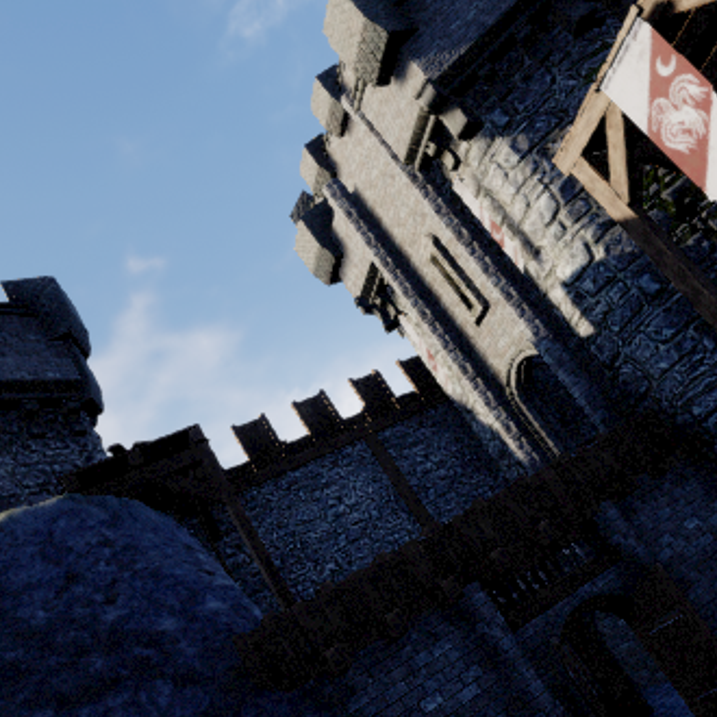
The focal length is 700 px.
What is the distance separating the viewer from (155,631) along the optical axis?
369 inches

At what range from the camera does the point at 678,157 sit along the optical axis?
32.9 feet

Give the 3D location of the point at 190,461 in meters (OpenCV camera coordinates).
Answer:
(-3.52, 2.23, 14.66)

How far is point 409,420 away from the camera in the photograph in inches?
813

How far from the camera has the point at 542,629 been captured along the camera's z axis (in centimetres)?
1037

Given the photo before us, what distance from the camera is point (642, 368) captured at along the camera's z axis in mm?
13798

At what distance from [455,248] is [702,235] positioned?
6022 millimetres

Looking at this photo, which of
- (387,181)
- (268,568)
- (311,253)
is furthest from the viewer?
(311,253)

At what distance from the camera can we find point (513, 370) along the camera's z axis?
17138mm

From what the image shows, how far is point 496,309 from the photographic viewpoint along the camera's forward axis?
1701cm

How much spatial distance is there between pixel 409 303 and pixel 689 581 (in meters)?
10.3

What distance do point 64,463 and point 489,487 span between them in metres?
11.3

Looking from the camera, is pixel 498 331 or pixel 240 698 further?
pixel 498 331

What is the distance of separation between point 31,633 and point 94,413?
903 cm

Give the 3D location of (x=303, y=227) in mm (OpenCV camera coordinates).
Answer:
(-1652, -3944, 22177)

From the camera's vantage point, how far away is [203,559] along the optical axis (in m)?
11.4

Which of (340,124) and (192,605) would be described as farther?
(340,124)

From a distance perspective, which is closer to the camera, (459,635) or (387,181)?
(459,635)

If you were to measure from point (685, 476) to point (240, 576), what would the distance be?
414 inches

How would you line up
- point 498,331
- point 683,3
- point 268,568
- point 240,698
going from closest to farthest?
point 240,698 → point 683,3 → point 268,568 → point 498,331

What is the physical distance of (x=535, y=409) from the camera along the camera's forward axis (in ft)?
57.1

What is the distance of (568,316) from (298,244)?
1039 cm

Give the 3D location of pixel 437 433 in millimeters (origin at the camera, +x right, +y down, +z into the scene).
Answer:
(2413, 2310, 20584)
